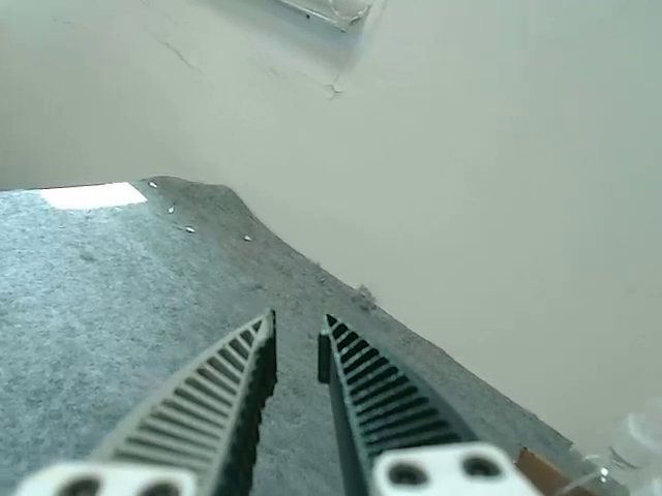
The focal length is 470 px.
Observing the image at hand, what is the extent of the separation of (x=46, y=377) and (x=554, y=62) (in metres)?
0.461

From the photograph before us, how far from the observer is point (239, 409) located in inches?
3.55

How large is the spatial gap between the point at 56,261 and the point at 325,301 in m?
0.254

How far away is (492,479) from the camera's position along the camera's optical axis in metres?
0.072

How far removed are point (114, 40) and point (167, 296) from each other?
18.93 inches

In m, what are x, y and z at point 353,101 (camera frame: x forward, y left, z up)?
(0.512, -0.026, 0.163)

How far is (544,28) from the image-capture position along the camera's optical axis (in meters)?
0.409

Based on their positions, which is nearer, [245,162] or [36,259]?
[36,259]

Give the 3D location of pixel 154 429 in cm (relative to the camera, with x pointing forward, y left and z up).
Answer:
(8.4, 3.1, -3.2)

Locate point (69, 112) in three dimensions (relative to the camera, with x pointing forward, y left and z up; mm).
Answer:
(773, 428, 228)

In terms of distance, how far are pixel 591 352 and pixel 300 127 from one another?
38.6 cm

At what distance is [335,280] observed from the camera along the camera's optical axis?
1.813ft

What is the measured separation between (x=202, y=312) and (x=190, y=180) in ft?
1.016

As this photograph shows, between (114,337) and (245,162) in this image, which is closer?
(114,337)

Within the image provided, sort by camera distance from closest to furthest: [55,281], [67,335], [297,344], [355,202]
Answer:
1. [67,335]
2. [55,281]
3. [297,344]
4. [355,202]

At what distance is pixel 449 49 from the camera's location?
17.80 inches

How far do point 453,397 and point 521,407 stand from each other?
0.284ft

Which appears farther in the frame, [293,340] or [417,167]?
[417,167]

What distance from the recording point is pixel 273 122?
0.570 metres

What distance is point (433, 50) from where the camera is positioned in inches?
18.09

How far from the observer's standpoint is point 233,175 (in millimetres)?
618

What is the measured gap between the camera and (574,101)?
0.408 meters

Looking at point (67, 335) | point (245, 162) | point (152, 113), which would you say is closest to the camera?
point (67, 335)
